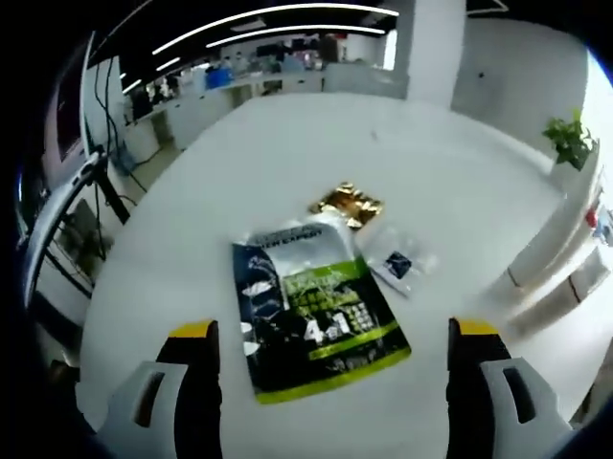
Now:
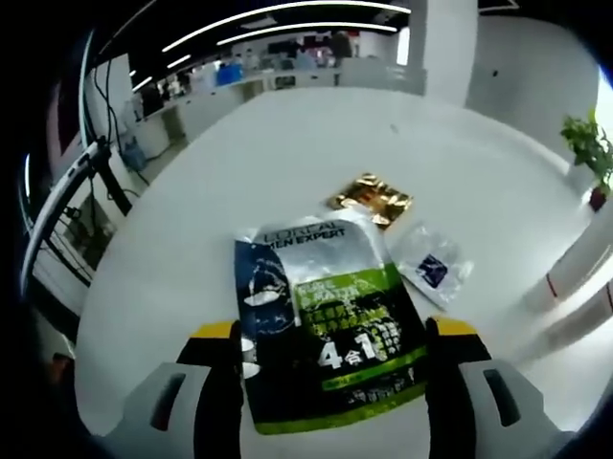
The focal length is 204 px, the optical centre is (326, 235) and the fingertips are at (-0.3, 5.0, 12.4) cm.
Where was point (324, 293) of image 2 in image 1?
[307, 282]
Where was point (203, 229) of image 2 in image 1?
[201, 233]
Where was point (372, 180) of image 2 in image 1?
[349, 188]
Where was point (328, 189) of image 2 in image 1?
[310, 193]
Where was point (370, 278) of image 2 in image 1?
[343, 270]
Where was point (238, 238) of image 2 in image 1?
[234, 241]
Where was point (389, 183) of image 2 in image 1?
[364, 190]
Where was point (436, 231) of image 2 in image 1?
[403, 231]
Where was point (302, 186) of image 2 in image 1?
[287, 193]
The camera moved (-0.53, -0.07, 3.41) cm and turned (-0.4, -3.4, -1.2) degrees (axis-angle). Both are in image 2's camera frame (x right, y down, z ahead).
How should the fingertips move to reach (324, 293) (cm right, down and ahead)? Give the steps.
Match in image 1: (307, 282)
Lens distortion: too large to triangulate
Depth ≈ 13.0 cm
Right of the camera = (x − centre x) × depth ÷ focal length = (324 − 326) × 13.0 ÷ 204 = -0.1 cm
Down from the camera = (y − centre y) × depth ÷ focal length = (293 − 235) × 13.0 ÷ 204 = 3.7 cm
Offset = (right, down, depth) − fingertips = (-0.1, 3.7, 13.0) − (-0.3, 5.0, 12.4) = (0.2, -1.3, 0.6) cm
If I closed now, would that point be between the fingertips? maybe
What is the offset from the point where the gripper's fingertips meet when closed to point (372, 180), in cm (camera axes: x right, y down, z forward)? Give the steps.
Match in image 1: (349, 188)
Lens distortion: too large to triangulate
Depth ≈ 21.4 cm
Right of the camera ≈ 5.0 cm
Down from the camera ≈ -6.1 cm
Offset = (right, down, depth) − fingertips = (5.0, -6.1, 21.4) − (-0.3, 5.0, 12.4) = (5.3, -11.1, 9.0) cm
If I closed now, would that point be between the fingertips? no
